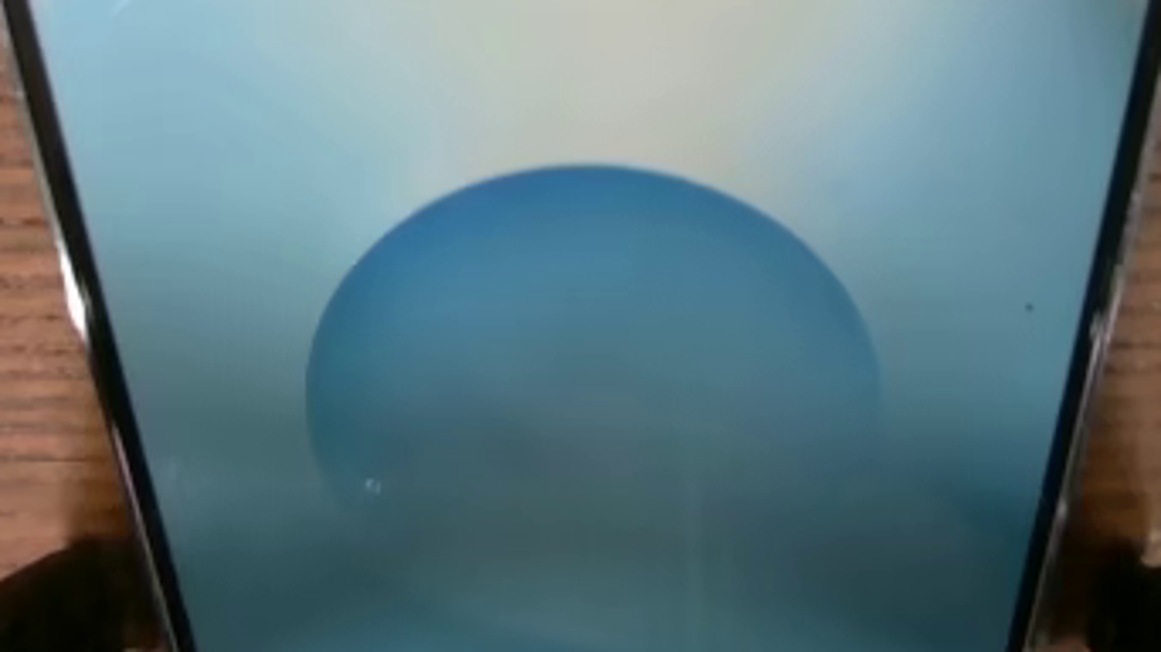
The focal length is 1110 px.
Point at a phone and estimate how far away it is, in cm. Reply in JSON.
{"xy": [595, 39], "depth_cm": 6.8}
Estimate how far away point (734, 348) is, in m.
0.078
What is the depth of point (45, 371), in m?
0.087
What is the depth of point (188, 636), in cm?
9.1
